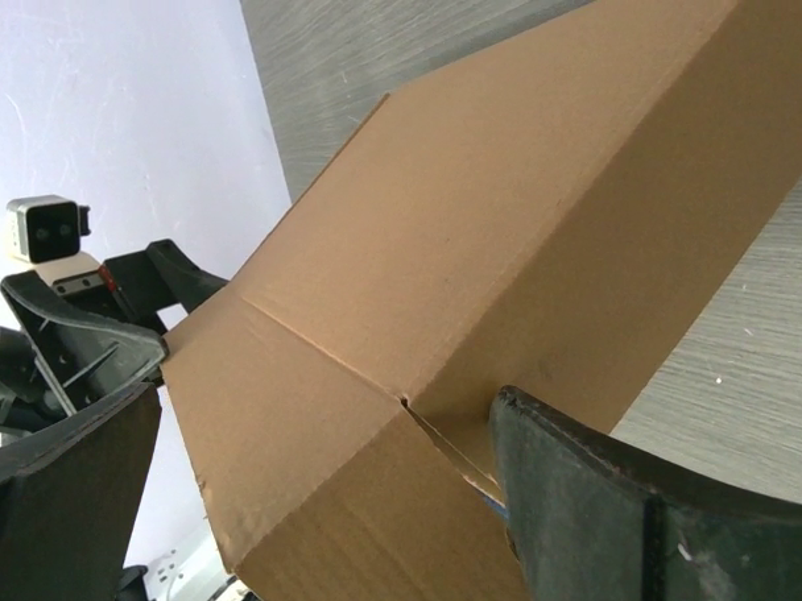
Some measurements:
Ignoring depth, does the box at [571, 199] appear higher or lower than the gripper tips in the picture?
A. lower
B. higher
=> B.
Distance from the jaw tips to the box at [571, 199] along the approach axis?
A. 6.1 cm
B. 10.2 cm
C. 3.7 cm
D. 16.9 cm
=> C.
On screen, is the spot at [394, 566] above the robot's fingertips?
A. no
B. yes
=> A.
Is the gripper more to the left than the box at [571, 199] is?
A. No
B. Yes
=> B.
